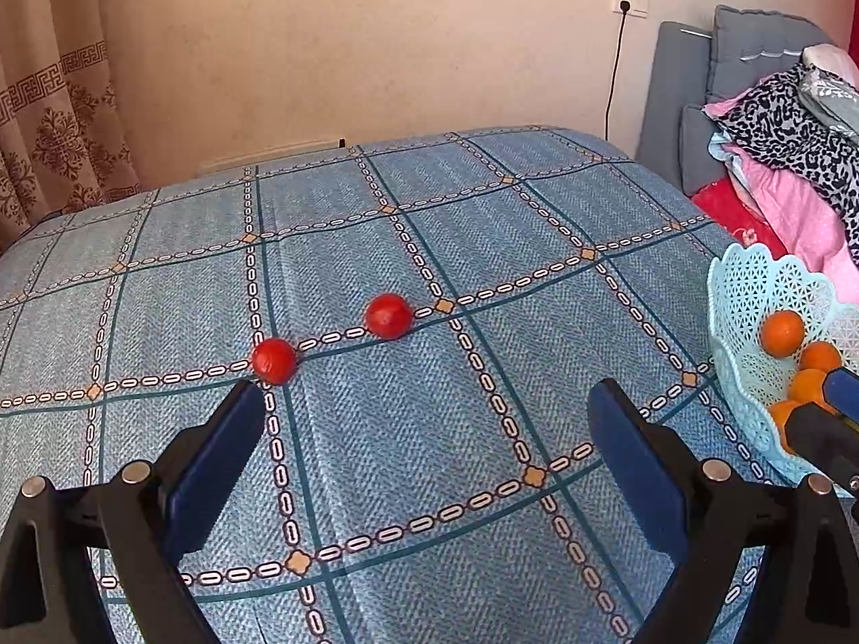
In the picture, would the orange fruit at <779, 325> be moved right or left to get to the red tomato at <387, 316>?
left

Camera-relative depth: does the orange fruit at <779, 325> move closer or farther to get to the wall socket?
farther

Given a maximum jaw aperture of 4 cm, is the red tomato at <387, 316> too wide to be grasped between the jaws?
no

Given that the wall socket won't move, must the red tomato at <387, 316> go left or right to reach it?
right

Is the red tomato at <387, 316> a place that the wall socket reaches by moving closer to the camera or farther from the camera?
closer

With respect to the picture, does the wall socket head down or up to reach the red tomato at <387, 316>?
down

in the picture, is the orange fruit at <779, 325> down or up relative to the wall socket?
down

